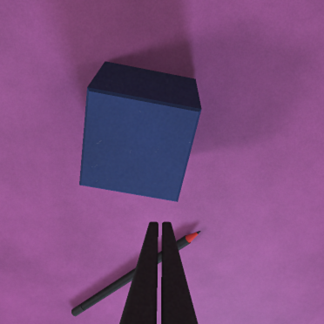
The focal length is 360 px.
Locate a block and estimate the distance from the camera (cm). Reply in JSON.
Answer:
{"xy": [138, 130], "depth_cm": 17.5}

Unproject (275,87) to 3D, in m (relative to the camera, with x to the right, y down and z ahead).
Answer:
(0.068, -0.044, 0.218)

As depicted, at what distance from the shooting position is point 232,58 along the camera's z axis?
0.691 feet

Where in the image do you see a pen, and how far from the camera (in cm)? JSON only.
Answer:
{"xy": [125, 279], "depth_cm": 28.8}

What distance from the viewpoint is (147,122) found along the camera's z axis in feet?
0.567

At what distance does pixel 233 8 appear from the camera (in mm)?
199

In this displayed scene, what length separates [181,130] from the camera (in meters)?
0.174

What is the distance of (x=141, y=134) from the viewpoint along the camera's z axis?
17.6 centimetres

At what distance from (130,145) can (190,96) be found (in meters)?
0.039

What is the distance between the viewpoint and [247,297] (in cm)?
30.3

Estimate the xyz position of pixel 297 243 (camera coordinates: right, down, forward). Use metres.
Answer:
(0.103, 0.062, 0.274)

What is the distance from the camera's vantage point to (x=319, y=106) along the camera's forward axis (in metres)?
0.223

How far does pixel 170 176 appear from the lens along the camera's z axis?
0.187 meters

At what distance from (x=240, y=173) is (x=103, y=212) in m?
0.102
